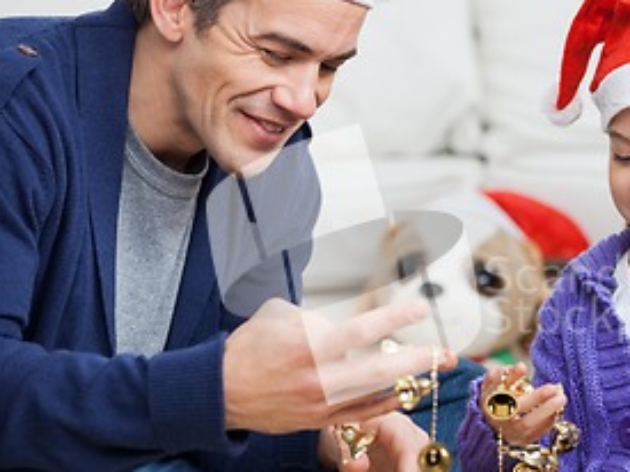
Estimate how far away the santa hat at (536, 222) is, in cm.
245.9
